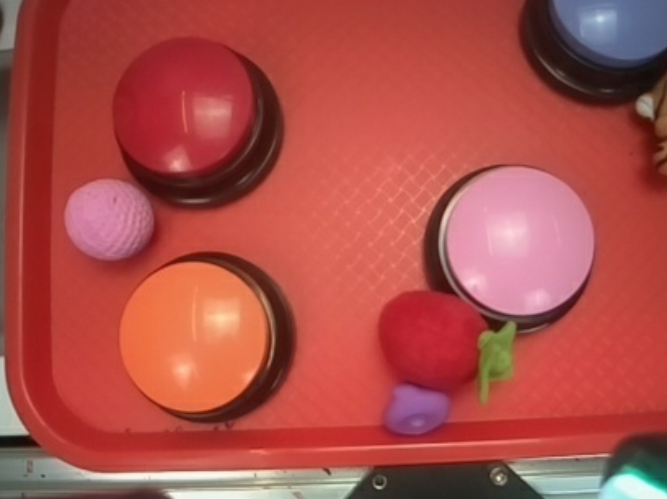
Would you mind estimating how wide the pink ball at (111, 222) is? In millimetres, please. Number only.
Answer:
41
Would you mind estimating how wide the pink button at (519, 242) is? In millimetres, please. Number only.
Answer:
76
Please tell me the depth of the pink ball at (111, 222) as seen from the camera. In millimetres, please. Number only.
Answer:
247
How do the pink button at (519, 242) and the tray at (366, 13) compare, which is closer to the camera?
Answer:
pink button
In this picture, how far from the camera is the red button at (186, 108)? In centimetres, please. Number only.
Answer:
24.7
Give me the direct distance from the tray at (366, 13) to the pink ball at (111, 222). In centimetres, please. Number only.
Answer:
17.5
